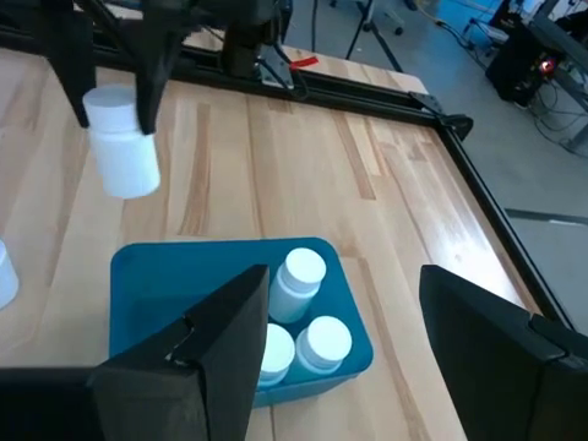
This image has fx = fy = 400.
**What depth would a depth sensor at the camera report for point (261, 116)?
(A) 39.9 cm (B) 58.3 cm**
B

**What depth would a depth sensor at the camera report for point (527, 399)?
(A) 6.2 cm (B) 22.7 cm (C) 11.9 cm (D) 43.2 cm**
A

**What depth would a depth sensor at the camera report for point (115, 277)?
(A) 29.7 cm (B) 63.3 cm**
A

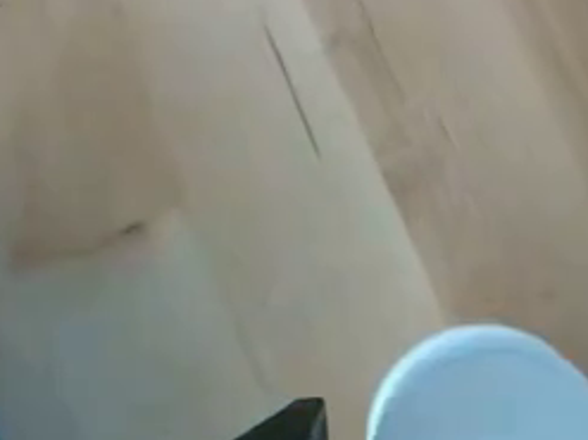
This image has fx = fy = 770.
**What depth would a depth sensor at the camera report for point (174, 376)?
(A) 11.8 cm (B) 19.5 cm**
B

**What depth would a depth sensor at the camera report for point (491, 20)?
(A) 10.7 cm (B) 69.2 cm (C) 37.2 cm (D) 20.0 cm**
D

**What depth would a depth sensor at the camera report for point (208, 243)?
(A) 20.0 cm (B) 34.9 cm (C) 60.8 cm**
A

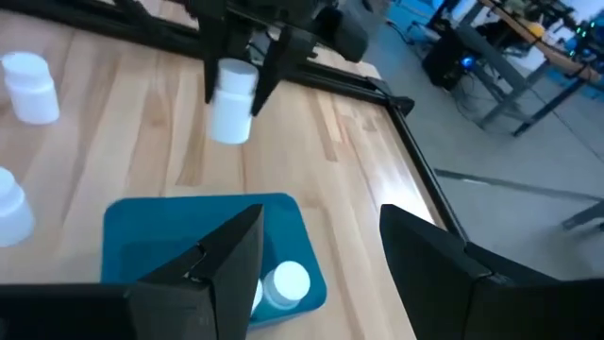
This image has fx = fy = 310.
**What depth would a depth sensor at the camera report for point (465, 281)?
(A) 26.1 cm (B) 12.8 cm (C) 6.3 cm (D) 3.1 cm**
C

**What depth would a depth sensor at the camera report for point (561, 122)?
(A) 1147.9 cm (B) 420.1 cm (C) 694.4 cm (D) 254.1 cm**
B

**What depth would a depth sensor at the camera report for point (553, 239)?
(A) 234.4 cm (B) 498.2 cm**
A

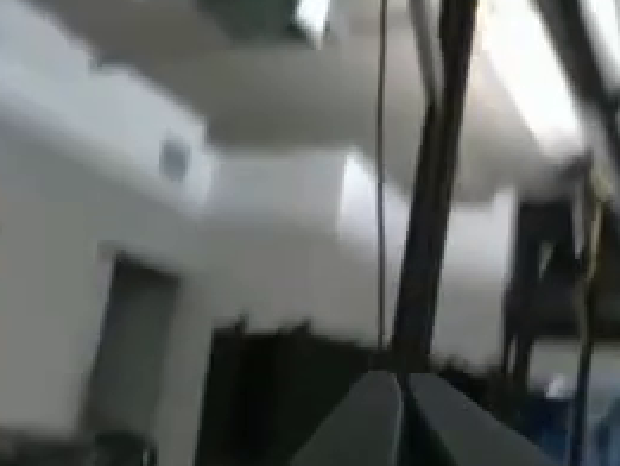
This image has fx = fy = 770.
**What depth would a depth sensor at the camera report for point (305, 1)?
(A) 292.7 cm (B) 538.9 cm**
A

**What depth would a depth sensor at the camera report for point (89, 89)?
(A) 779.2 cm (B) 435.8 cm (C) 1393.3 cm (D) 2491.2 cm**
B

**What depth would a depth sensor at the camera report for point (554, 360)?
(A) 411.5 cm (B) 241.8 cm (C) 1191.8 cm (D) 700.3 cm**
A

